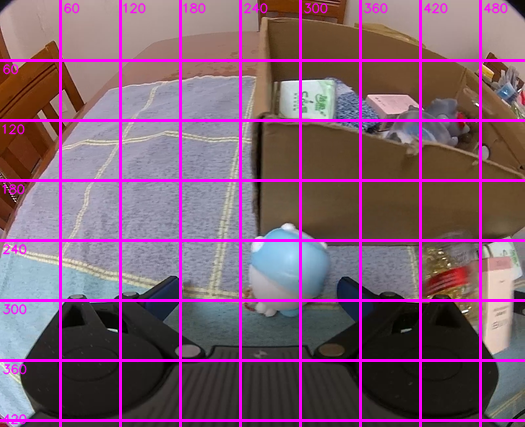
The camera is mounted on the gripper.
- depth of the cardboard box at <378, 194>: 112 millimetres
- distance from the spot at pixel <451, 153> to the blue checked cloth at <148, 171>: 230 millimetres
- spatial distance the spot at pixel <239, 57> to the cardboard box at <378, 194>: 392 millimetres
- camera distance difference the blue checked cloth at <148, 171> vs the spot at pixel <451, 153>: 131 millimetres
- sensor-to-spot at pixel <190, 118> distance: 253 millimetres
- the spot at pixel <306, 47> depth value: 224 millimetres
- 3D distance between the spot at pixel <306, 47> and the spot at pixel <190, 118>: 156 millimetres
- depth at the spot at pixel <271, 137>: 92 millimetres
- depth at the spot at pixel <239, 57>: 369 millimetres
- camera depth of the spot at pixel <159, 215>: 186 millimetres
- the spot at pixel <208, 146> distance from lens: 229 millimetres
